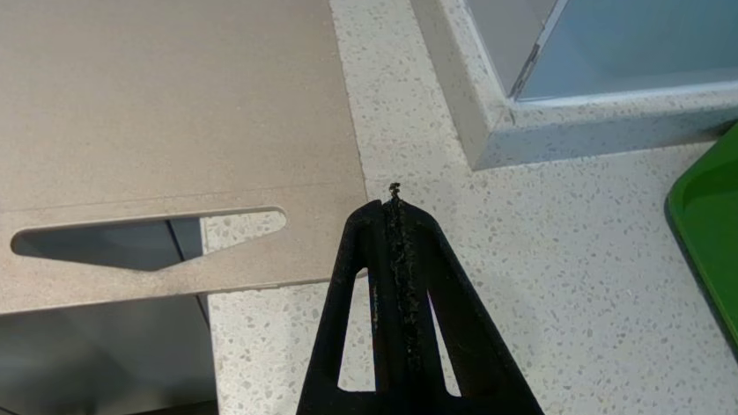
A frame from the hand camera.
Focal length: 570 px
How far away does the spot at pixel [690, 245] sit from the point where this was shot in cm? 34.5 cm.
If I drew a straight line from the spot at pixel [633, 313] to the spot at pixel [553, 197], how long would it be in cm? 8.4 cm.
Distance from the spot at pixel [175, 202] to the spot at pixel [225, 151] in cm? 4.5 cm.
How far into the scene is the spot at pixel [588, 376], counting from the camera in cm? 30.8 cm.
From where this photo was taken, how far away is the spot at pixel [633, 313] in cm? 33.1 cm.
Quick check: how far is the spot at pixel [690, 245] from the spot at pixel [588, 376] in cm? 10.6 cm.
